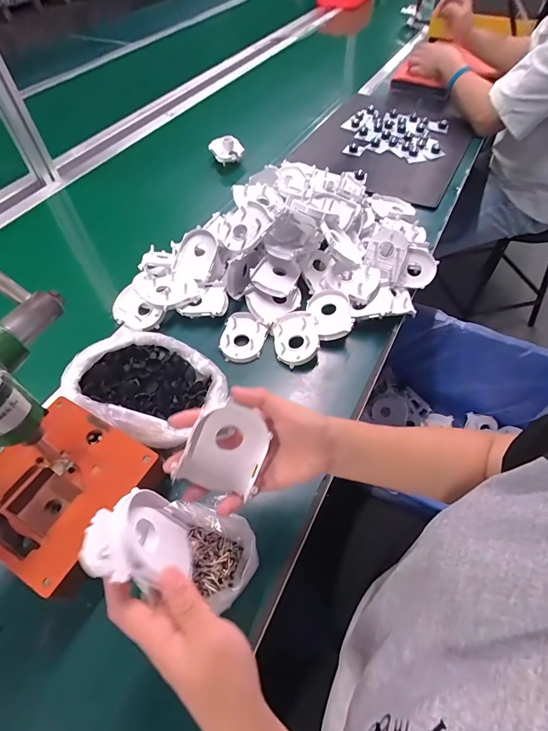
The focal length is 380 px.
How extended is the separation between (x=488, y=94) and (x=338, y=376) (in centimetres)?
73.4

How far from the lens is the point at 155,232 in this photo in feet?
3.30

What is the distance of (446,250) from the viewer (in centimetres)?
110.9

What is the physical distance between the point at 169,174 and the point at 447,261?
92.7cm

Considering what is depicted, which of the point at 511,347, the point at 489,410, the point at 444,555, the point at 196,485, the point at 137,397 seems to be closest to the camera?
the point at 444,555

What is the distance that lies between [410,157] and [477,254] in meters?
0.60

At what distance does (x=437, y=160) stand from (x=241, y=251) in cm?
54.9

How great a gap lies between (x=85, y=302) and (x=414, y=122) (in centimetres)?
98.4

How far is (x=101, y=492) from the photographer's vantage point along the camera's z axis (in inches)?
15.10

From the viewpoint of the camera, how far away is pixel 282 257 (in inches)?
22.92

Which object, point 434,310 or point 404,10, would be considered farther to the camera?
point 404,10

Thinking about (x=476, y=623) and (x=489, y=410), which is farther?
(x=489, y=410)

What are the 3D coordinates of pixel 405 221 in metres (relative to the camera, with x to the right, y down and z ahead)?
(0.238, -0.260, 0.687)

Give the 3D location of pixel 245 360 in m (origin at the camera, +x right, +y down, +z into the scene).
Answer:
(-0.041, -0.007, 0.550)

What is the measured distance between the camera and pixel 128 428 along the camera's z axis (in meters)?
0.44

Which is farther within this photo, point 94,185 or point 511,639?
point 94,185

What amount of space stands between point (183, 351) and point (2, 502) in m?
0.27

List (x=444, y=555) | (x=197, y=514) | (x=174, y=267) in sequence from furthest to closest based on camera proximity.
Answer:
(x=174, y=267) → (x=197, y=514) → (x=444, y=555)

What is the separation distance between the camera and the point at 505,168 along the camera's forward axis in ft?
3.06

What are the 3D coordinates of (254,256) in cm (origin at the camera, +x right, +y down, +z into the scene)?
(-3.2, -18.2, 63.4)

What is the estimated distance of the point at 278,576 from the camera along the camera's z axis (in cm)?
40.4

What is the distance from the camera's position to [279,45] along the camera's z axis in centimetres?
132.3

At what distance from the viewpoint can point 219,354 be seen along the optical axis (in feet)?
1.88
